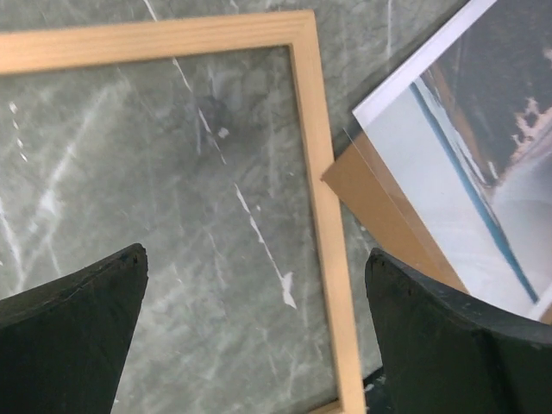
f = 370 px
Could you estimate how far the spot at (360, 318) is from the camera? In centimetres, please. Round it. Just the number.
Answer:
33
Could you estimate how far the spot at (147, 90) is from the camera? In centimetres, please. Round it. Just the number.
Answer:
24
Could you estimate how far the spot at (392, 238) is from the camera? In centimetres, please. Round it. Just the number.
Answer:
30
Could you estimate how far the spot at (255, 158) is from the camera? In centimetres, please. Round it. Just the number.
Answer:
27
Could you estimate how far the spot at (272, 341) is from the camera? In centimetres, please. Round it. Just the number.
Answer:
30
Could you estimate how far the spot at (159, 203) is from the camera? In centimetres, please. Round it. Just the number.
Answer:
26
